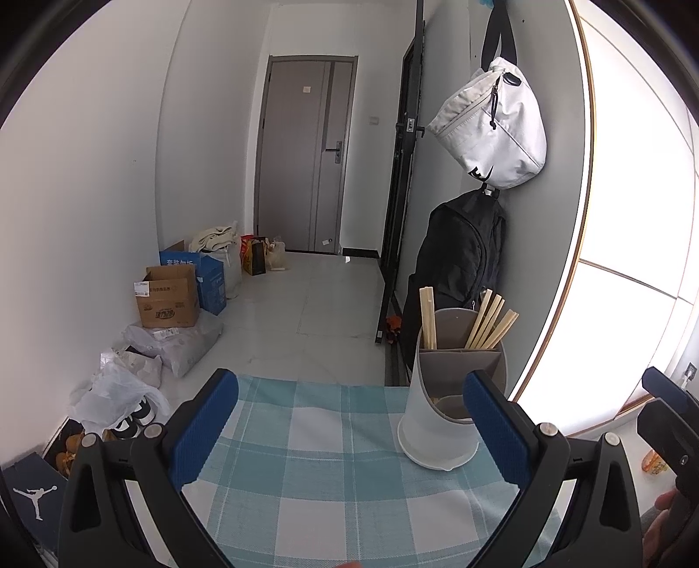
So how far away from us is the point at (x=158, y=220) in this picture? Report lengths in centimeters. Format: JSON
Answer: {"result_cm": 106.3}
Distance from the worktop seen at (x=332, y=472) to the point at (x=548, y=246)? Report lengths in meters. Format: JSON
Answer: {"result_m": 0.493}
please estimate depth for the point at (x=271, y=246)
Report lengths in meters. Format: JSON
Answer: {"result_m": 2.006}
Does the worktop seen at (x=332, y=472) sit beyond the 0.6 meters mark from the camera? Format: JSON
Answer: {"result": false}
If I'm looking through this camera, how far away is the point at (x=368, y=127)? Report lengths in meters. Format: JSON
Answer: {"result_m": 2.073}
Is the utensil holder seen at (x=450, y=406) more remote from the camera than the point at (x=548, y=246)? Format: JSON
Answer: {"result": false}
